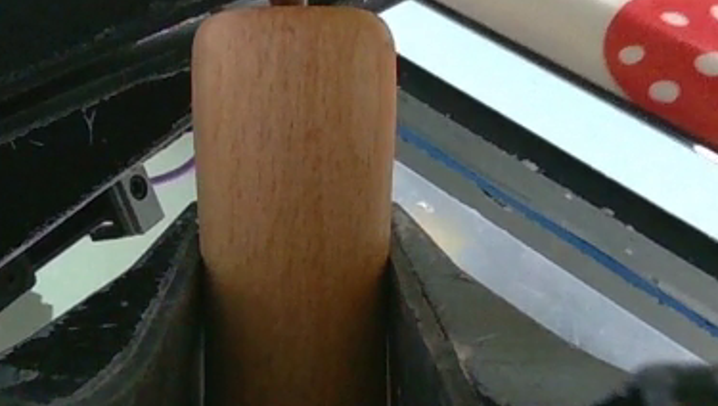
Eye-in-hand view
Judging by eye, pixel [494, 169] is 40 centimeters from the camera.
Judging by eye, pixel [485, 165] is 41 centimeters from the camera.
Judging by eye, pixel [408, 368] is 9 centimeters from the camera.
Judging by eye, pixel [309, 345] is 11 centimeters from the camera.
